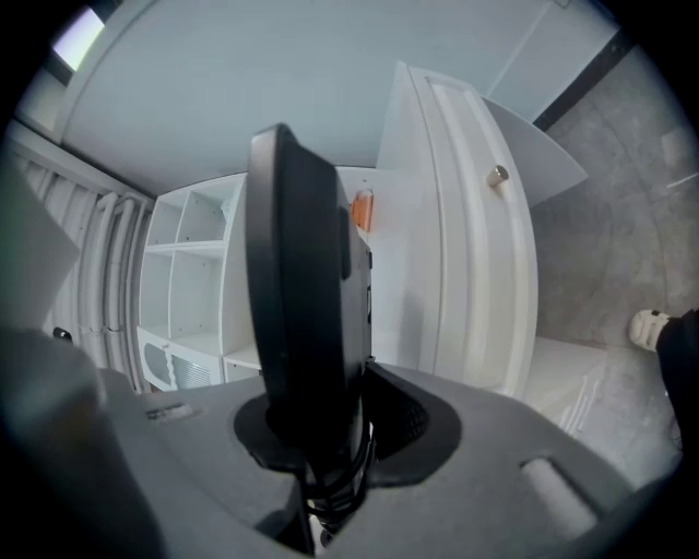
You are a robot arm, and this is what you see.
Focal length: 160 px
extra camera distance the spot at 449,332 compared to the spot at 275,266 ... 9.2 cm
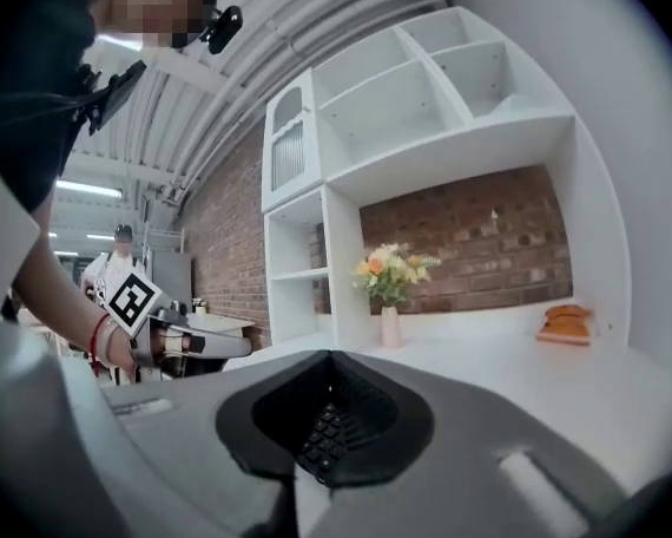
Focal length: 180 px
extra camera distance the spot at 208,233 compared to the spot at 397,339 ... 127.7 cm
